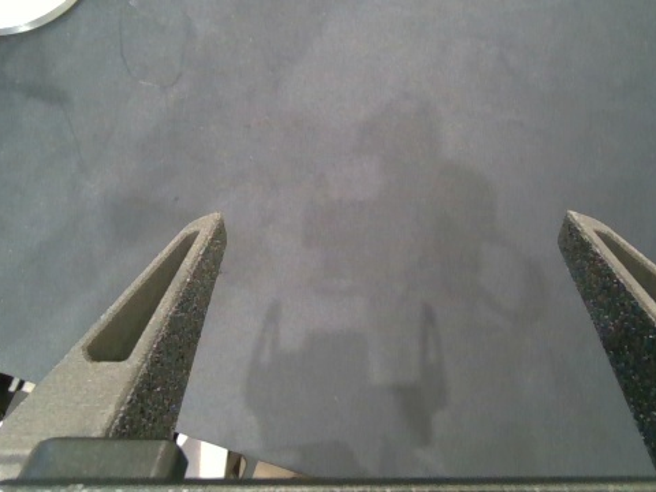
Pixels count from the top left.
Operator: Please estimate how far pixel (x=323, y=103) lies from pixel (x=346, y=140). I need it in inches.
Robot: Roughly 1.3 inches
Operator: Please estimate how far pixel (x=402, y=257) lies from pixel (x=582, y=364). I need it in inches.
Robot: Roughly 5.6 inches
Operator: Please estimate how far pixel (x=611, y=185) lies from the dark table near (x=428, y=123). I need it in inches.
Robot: Roughly 5.5 inches
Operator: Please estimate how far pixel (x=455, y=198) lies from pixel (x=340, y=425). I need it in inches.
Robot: Roughly 6.7 inches
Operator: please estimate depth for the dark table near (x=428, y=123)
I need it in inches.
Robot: Roughly 12.5 inches
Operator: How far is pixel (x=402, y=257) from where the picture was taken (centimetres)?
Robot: Roughly 30.1 centimetres
